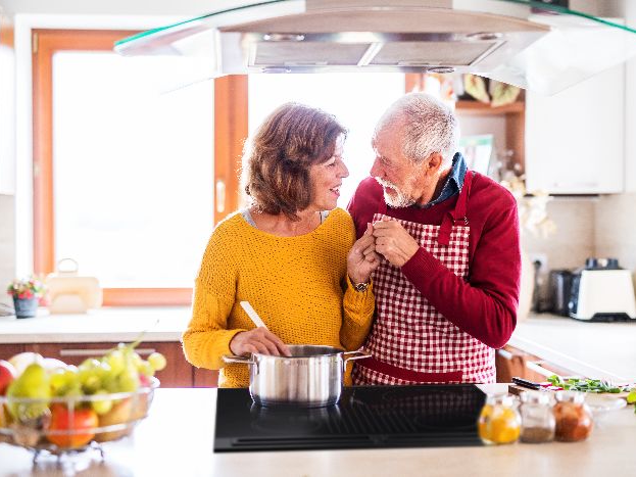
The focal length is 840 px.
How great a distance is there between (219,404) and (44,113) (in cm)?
257

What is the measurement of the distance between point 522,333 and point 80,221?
6.80 ft

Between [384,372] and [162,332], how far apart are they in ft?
4.35

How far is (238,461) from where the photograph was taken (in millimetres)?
1346

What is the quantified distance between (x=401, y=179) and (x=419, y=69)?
0.31 metres

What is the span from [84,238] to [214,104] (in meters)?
0.87

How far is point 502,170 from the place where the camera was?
3721mm

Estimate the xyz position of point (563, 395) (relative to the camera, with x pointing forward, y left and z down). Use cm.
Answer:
(150, -44, 28)

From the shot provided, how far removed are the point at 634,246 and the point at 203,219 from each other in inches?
75.4

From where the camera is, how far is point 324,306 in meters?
1.97

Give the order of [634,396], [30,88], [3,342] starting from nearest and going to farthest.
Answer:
1. [634,396]
2. [3,342]
3. [30,88]

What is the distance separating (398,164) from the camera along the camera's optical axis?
1993mm

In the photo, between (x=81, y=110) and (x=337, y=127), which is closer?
(x=337, y=127)

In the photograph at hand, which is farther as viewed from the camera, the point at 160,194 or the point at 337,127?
the point at 160,194

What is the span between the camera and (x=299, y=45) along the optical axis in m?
1.58

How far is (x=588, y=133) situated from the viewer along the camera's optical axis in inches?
139

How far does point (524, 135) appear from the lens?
3576 millimetres

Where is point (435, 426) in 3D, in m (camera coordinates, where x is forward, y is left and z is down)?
(1.54, -0.21, 0.34)

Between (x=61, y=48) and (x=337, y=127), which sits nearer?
(x=337, y=127)

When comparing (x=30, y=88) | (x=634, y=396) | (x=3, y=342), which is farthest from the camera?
(x=30, y=88)

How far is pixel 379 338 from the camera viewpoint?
207 centimetres

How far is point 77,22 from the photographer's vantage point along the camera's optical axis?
12.2 ft

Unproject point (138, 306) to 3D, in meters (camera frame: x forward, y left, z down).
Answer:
(3.88, 0.83, 0.31)
